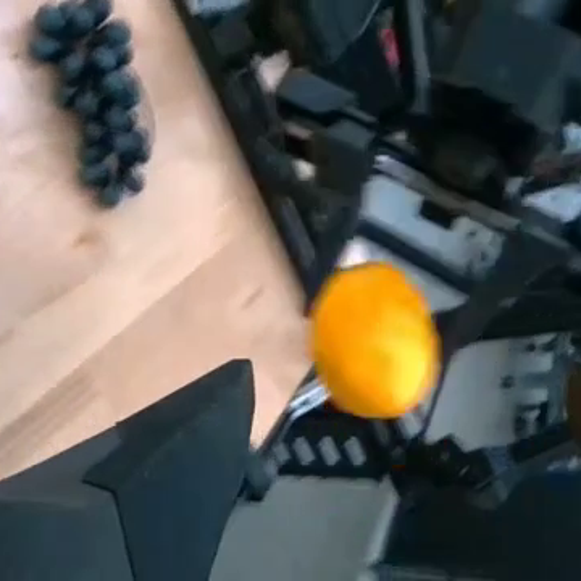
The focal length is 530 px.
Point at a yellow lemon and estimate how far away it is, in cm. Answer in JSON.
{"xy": [373, 330], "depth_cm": 21.0}
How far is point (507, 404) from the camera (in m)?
4.525
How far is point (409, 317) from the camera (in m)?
0.218
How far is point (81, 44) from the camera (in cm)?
37.4
